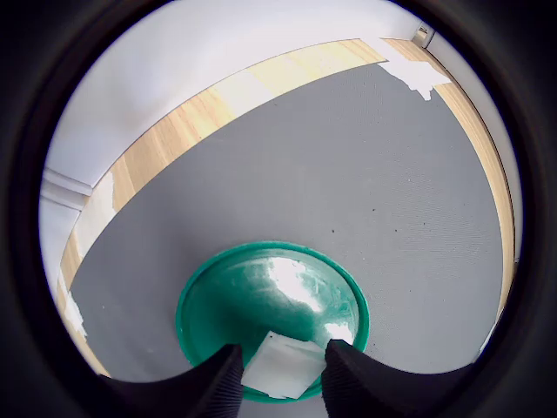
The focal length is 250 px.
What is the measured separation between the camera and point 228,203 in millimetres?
105

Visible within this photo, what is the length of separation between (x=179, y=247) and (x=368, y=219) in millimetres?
86

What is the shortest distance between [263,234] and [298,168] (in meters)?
0.033

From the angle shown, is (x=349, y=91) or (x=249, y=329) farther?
(x=349, y=91)

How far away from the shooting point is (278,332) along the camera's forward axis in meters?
0.095

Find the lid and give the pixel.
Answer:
[227,296]

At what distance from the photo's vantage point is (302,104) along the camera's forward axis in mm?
114

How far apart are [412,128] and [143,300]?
0.177 meters

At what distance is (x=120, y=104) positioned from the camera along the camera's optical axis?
2.89 inches

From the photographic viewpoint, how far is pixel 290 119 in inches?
4.42

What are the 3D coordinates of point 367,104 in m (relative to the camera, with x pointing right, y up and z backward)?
(0.049, 0.063, -0.116)

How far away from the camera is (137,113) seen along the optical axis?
0.301 feet

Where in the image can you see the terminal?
(283, 366)

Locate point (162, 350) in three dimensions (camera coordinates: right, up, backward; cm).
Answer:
(-6.4, -7.2, -9.2)

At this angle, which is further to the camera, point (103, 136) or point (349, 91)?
point (349, 91)

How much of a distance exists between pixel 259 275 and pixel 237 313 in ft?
0.066

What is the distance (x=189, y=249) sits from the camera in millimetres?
102

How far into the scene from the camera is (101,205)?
0.339 ft

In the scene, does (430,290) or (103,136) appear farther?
(430,290)
